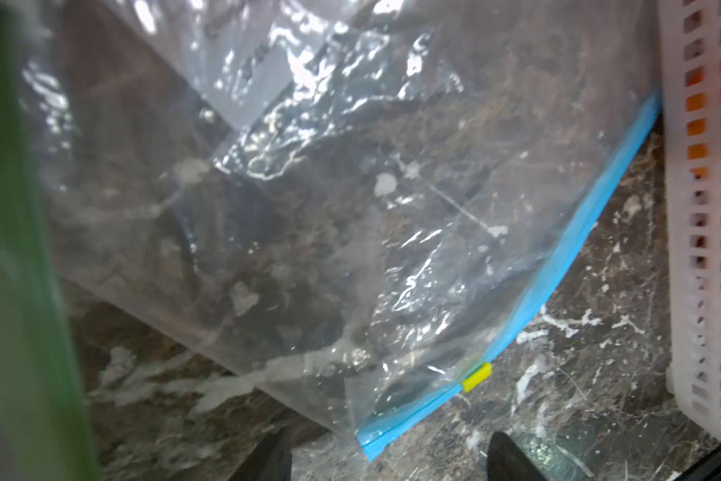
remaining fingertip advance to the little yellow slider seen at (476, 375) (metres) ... 0.033
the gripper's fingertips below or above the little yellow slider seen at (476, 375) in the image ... below
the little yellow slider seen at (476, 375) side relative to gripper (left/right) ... right
